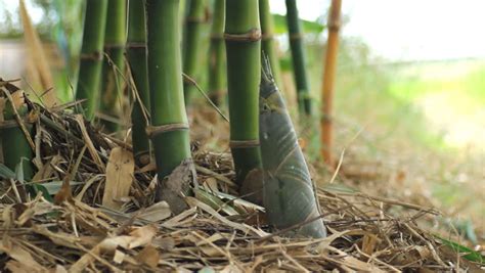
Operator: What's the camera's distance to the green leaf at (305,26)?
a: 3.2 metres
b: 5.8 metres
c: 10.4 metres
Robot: a
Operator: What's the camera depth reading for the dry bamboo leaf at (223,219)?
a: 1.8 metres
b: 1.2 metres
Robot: a
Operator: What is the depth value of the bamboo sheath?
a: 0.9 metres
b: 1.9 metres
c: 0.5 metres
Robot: b
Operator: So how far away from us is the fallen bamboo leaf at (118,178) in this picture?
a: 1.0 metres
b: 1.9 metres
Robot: b
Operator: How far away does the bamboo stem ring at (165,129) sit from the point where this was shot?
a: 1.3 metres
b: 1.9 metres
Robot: b
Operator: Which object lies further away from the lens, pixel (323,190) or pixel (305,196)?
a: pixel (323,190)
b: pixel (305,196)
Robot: a
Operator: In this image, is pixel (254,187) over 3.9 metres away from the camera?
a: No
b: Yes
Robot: a
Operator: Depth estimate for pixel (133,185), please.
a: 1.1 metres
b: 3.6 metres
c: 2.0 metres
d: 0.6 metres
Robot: c
